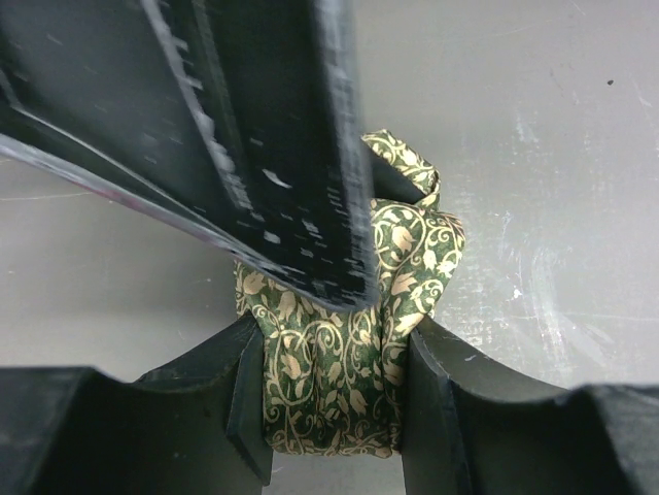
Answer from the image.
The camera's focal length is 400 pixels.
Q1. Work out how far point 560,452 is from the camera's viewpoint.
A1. Roughly 3.5 centimetres.

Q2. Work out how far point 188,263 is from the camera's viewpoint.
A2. Roughly 16.2 centimetres.

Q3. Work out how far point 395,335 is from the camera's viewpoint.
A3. Roughly 10.5 centimetres.

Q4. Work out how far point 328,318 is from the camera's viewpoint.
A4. Roughly 10.3 centimetres.

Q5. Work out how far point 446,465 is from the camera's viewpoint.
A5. Roughly 6.5 centimetres.

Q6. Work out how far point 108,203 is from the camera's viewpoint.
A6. Roughly 16.7 centimetres.

